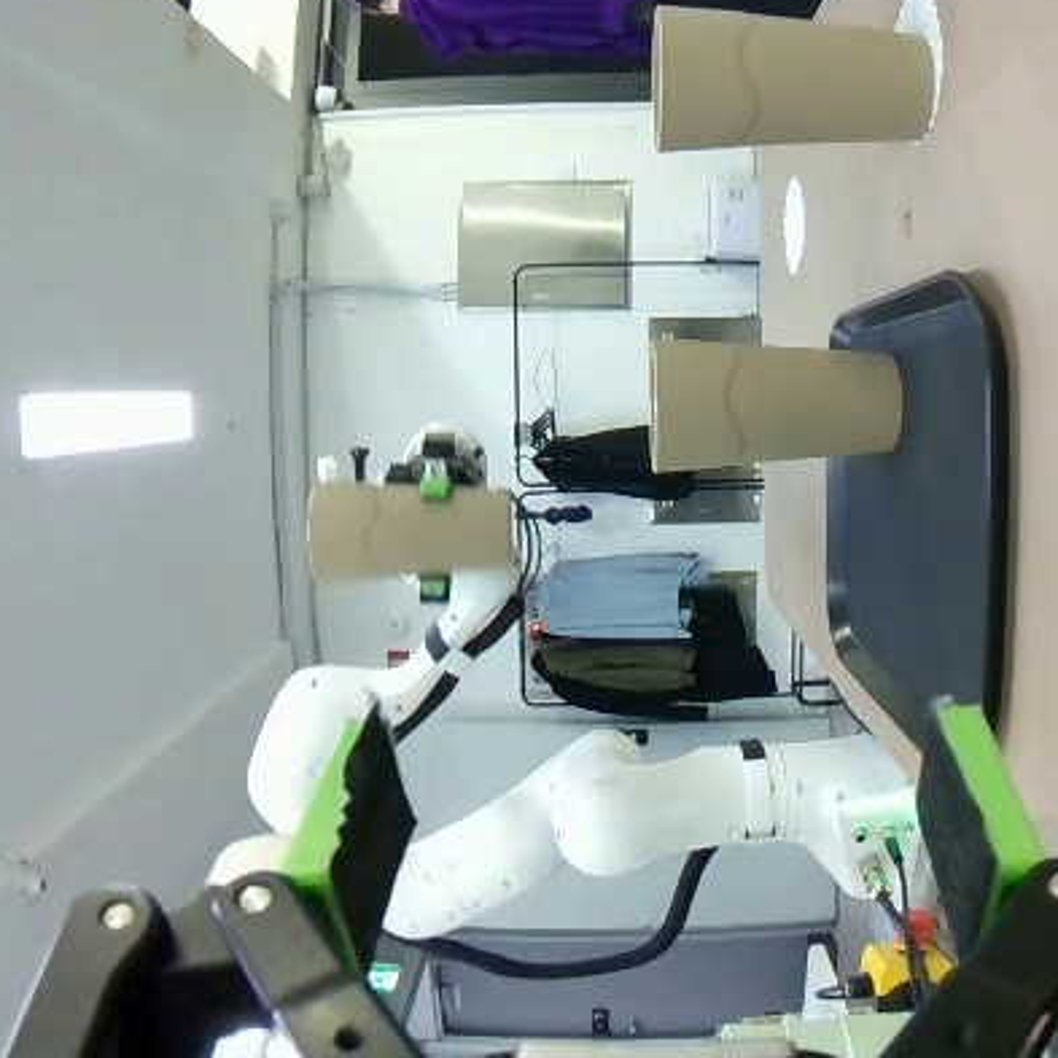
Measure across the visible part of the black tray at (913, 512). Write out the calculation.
True size ≈ 26.2 cm
Opposite edges: (918, 286), (918, 741)
Size in the image = 741 − 286 = 455 px
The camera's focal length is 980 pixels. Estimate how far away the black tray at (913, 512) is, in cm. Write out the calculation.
Depth = focal length × true size ÷ size in the image = 980 × 26.2 ÷ 455 = 56.4 cm
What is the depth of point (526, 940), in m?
4.278
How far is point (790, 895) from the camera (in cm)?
442.4
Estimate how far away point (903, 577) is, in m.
0.598
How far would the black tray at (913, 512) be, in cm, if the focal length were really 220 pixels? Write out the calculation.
Depth = focal length × true size ÷ size in the image = 220 × 26.2 ÷ 455 = 12.7 cm
